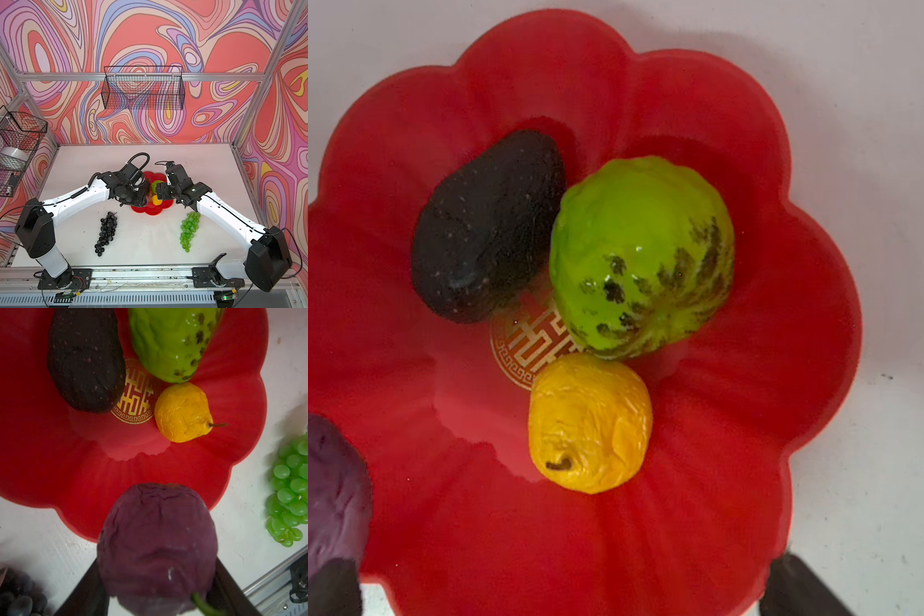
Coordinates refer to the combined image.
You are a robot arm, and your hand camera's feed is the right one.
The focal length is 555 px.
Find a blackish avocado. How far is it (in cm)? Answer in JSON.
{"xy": [487, 226], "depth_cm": 23.4}
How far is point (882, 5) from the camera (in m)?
0.27
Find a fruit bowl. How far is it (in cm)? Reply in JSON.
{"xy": [487, 549], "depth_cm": 23.6}
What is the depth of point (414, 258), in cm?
24.6
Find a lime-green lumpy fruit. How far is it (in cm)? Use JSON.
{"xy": [643, 259], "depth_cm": 19.4}
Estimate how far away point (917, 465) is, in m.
0.22
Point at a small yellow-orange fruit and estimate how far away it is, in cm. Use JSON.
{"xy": [590, 420], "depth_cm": 20.8}
